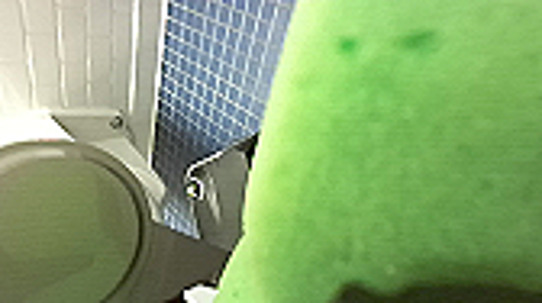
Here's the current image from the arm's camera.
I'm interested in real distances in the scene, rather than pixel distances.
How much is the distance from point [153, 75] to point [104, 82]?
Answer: That's roughly 18.6 centimeters.
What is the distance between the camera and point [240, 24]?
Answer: Depth: 82.2 centimeters.
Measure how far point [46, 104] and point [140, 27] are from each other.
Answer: Looks like 40.0 centimeters.
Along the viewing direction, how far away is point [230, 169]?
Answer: 58.9 centimeters, roughly.
